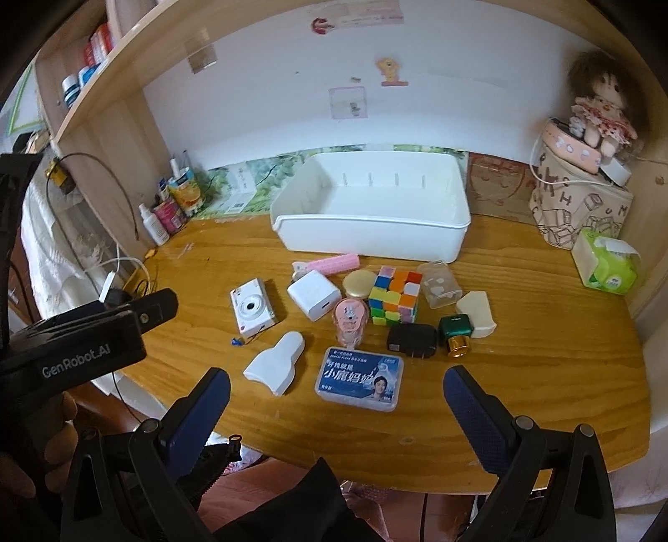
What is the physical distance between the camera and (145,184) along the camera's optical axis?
508 millimetres

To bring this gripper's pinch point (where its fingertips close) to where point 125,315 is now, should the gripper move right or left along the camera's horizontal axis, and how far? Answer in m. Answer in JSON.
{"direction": "left", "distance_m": 0.091}

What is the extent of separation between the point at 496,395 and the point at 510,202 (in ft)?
1.381

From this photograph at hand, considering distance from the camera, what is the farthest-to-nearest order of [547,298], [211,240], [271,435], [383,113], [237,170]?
[237,170] → [211,240] → [383,113] → [547,298] → [271,435]

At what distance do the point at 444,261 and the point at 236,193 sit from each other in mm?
584

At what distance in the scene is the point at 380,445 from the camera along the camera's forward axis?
24.1 cm

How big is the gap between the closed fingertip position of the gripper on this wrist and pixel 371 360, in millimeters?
150

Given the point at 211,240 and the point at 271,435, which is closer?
the point at 271,435

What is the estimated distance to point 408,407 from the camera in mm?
262

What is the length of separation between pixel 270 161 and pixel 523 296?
1.955 feet

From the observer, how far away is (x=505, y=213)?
1.400 feet

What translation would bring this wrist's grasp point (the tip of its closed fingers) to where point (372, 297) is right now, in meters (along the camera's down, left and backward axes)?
(-0.033, -0.038, -0.168)

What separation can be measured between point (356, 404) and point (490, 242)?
0.349 metres

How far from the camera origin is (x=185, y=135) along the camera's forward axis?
1.674 feet

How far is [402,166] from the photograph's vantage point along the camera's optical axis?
0.480m

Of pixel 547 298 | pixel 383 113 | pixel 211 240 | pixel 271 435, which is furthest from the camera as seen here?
pixel 211 240

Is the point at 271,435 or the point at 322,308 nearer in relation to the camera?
the point at 271,435

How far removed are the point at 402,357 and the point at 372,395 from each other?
7.3 cm

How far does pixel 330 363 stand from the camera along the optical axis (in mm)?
278

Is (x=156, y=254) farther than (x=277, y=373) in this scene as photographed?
Yes

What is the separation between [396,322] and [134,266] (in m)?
0.684

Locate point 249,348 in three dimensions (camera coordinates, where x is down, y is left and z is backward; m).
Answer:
(0.076, 0.125, -0.345)

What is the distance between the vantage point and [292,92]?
400 mm

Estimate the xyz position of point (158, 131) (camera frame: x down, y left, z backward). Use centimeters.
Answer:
(-47.2, 52.0, -49.3)

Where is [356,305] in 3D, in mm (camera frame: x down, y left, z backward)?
(14, -24, -338)

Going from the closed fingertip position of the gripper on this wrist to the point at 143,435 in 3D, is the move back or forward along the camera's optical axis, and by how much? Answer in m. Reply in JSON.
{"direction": "back", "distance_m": 0.075}

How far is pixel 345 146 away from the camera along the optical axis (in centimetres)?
48.3
